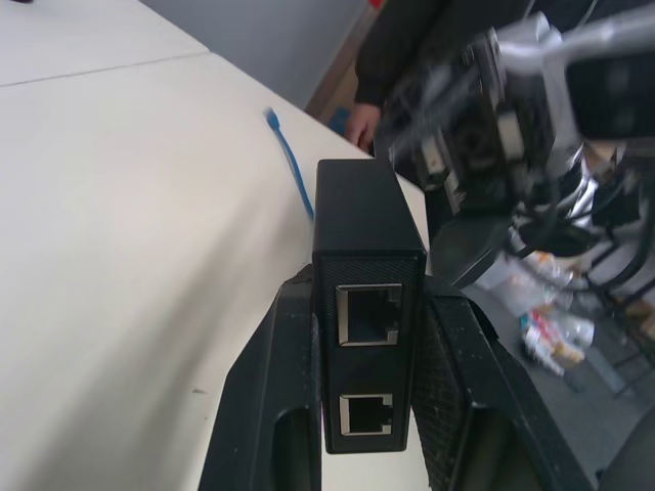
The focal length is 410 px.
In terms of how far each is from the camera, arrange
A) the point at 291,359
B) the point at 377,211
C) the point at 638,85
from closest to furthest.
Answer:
the point at 291,359
the point at 377,211
the point at 638,85

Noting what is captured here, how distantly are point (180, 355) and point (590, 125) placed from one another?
9.09 inches

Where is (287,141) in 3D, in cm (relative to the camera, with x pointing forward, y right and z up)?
(54.1, -5.5, 14.1)

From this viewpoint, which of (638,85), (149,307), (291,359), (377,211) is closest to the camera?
(291,359)

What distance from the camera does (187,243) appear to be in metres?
0.298

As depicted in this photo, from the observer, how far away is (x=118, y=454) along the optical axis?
0.176 meters

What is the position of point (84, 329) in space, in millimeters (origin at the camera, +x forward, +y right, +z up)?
(210, -128, -44)

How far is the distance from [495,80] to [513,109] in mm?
15

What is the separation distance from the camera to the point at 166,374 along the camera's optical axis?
8.48 inches

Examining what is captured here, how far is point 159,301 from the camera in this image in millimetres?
247

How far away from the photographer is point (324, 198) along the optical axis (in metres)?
0.092

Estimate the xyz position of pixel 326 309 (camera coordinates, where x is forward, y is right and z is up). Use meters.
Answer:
(0.076, 0.000, -0.012)

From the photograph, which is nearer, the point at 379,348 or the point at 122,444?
the point at 379,348

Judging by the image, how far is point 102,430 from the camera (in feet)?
0.591

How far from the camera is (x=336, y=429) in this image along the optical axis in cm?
8.7

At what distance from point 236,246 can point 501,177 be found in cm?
21.0

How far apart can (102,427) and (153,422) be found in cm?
2.2

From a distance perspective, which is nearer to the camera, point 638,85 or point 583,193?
point 638,85

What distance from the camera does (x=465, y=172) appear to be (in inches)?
7.62

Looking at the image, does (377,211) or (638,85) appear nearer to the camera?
(377,211)

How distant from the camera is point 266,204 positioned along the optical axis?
399mm

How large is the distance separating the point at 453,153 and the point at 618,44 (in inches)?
2.86

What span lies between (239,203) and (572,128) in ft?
0.912
